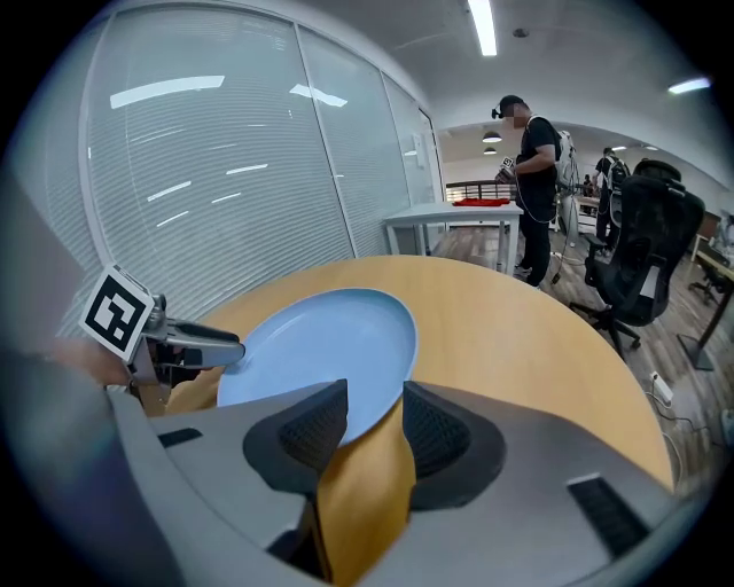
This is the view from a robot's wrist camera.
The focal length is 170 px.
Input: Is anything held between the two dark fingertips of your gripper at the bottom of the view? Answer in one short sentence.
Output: No, there is nothing held between the two dark fingertips.
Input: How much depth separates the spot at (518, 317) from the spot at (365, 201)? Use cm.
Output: Around 100.6 centimetres
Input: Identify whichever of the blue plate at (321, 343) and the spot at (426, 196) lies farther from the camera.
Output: The spot at (426, 196)
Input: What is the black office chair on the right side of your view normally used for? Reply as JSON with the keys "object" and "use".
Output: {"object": "black office chair", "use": "sitting on"}
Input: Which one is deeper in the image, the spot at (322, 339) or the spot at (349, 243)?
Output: The spot at (349, 243)
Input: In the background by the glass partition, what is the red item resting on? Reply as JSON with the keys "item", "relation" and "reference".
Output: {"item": "red item", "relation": "on", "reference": "white table"}
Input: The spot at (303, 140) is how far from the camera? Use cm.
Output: Around 72.2 centimetres
